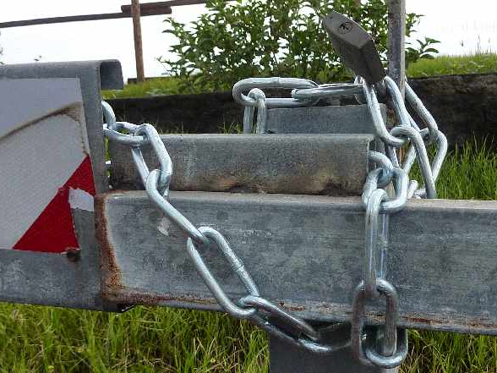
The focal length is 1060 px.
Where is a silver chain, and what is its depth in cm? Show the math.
Pixel: (374, 196)
Edges: (102, 102), (396, 290)
Size in the image = sqrt((396 - 102)^2 + (290 - 102)^2) = 349 px
True size ≈ 33.0 cm
Distance from the camera = focal length * true size / size in the image = 1060 * 33.0 / 349 = 100.2 cm
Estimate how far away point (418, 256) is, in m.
0.948
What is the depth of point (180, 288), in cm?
104.1
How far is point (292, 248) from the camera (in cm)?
98.7
